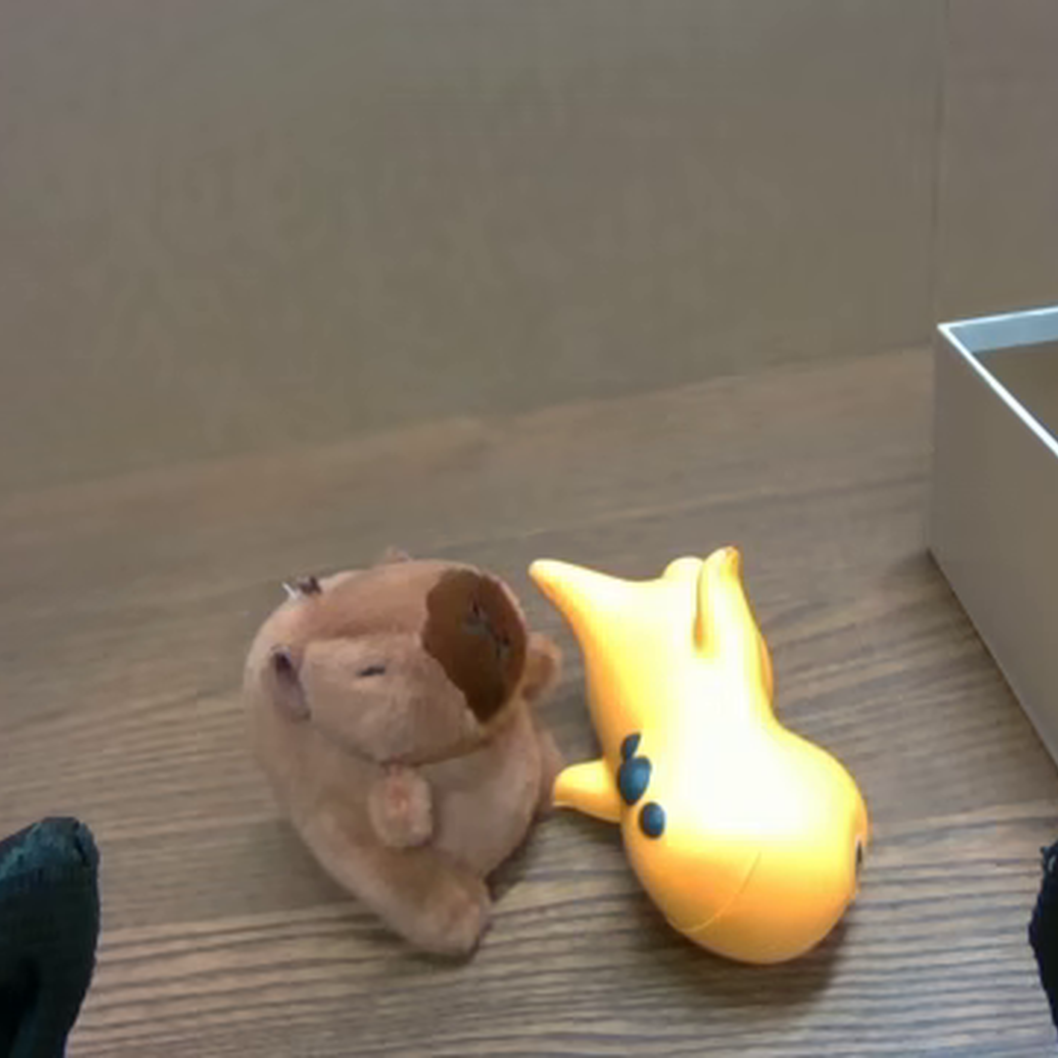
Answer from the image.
A grasp on the brown plush animal requires a jaw opening of about 10.1 cm.
The brown plush animal seen at (401, 665) and the yellow toy seen at (733, 797) are 9.0 cm apart.
In camera coordinates, the brown plush animal has a depth of 24.6 cm.
